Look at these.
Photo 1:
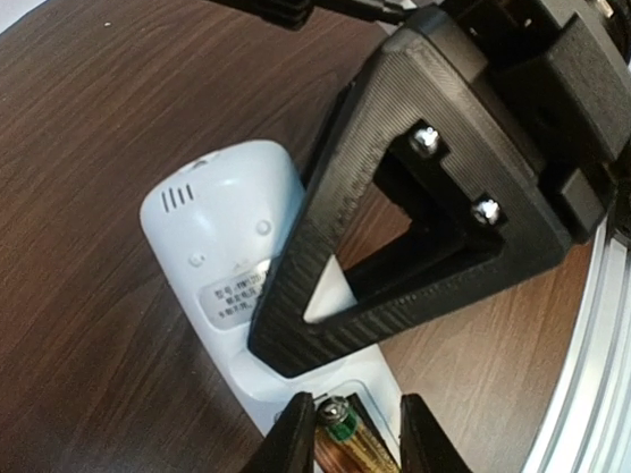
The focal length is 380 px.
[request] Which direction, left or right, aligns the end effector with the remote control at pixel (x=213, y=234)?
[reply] left
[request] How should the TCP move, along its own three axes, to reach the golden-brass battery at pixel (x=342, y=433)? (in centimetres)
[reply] left by 0.4 cm / down by 0.9 cm / back by 0.2 cm
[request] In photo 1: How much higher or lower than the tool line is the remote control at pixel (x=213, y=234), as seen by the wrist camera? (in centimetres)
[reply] up by 4.7 cm
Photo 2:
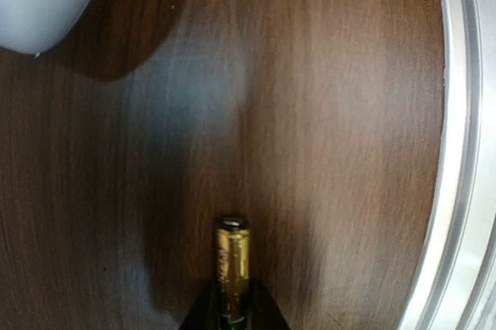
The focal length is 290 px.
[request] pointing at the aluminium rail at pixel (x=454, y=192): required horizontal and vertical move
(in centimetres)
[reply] right by 8.5 cm / up by 3.5 cm
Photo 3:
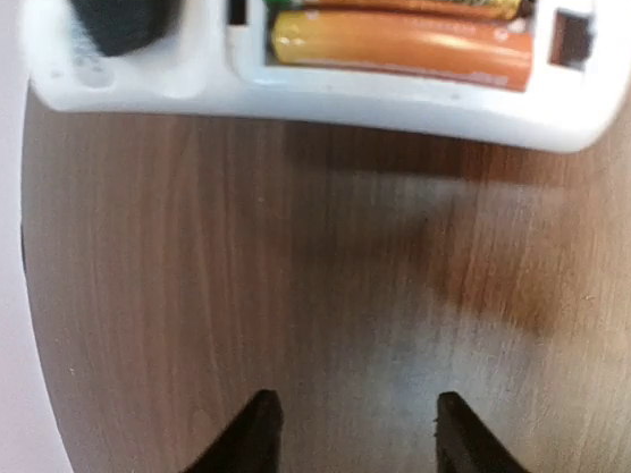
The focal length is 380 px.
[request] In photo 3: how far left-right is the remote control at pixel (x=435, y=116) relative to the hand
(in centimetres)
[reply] right by 1.3 cm
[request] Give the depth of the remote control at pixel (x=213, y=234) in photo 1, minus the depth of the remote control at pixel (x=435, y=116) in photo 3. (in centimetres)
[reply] 2.1 cm
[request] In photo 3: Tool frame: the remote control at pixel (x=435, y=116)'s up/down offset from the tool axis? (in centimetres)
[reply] up by 7.5 cm
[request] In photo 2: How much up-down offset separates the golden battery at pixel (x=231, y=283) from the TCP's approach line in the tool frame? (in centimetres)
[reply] up by 1.0 cm
